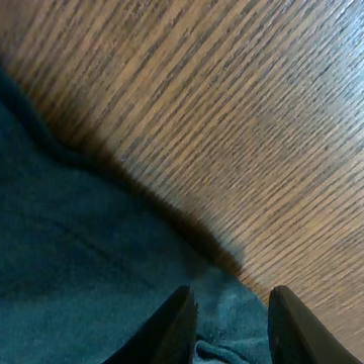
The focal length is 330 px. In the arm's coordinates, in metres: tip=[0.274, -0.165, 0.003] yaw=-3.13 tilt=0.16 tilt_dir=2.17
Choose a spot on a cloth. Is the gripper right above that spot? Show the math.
Cloth: at (12, 233)
Going straight down, the gripper lands at: (228, 269)
Offset right in the image ≈ -0.059 m
Offset up in the image ≈ 0.022 m
Image right, in the arm's axes = (cos(yaw), sin(yaw)) = (cos(-3.13), sin(-3.13)) = (-1.000, -0.012)
Image up, in the arm's axes = (-sin(yaw), cos(yaw)) = (0.012, -1.000)
Move = offset right * image right + offset up * image up = -0.059 * (-1.000, -0.012) + 0.022 * (0.012, -1.000) = (0.059, -0.021) m
Target = tip + move = (0.274, -0.165) + (0.059, -0.021) = (0.333, -0.186) m
Distance to move = sqrt(0.059^2 + (-0.021)^2) = 0.063 m
Lined up (within 0.02 m)? 0.063 >= 0.02, so no
